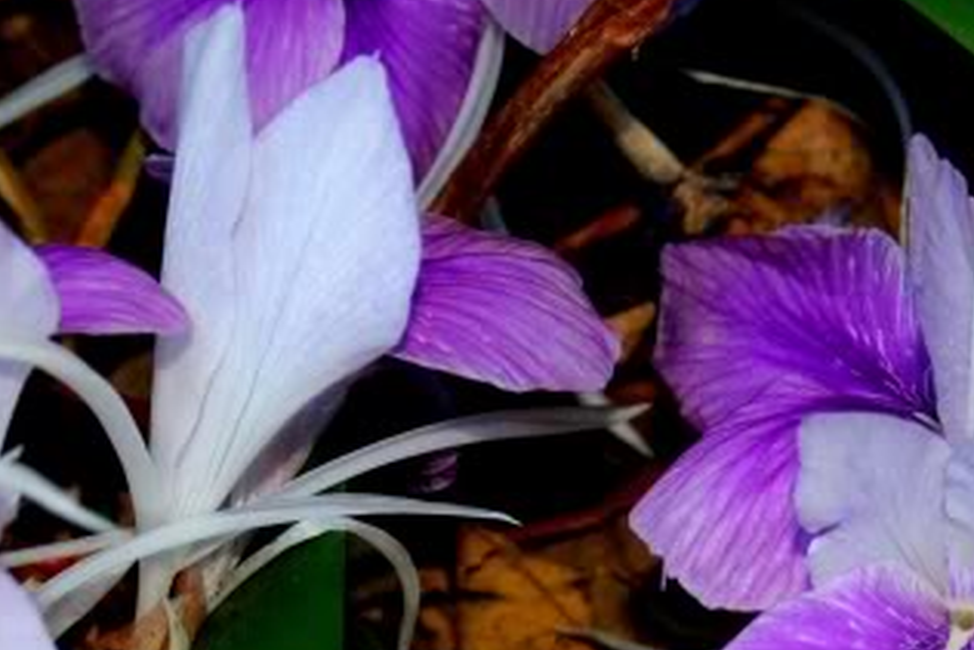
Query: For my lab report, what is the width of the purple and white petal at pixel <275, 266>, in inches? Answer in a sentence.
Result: The estimated width of the purple and white petal at pixel <275, 266> is 0.9 inches.
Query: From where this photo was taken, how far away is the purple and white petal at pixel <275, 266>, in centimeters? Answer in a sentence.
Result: From the viewpoint of this photo, the purple and white petal at pixel <275, 266> is 34.3 centimeters away.
